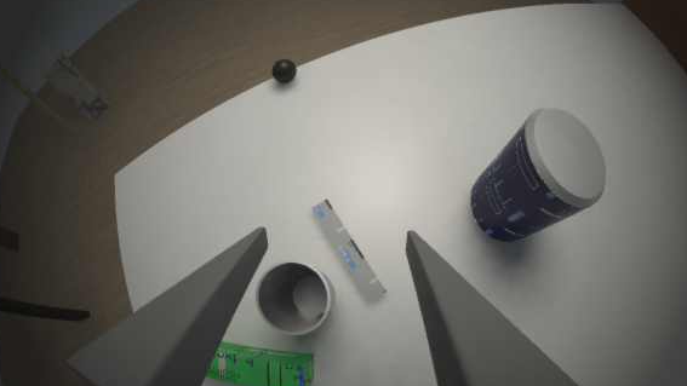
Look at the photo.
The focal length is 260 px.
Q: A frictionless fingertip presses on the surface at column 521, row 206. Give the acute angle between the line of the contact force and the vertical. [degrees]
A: 90
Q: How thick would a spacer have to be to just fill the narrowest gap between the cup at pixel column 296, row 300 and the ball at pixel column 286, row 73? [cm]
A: 21
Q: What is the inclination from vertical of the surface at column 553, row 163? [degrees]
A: 89
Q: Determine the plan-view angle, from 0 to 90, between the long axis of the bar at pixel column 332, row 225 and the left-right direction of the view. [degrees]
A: 59
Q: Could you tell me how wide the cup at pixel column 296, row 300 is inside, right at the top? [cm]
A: 4
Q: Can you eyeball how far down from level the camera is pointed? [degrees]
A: 69
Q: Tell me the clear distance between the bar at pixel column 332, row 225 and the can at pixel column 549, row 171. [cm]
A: 10
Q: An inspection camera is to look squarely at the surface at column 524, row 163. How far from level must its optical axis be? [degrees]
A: 0
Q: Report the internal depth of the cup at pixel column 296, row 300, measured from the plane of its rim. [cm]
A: 7
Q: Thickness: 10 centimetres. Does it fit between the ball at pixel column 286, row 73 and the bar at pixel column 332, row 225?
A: Yes
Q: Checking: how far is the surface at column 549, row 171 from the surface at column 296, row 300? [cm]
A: 20
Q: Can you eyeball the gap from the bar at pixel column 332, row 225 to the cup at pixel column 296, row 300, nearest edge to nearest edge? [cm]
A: 2
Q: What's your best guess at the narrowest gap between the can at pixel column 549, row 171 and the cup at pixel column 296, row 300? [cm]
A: 13
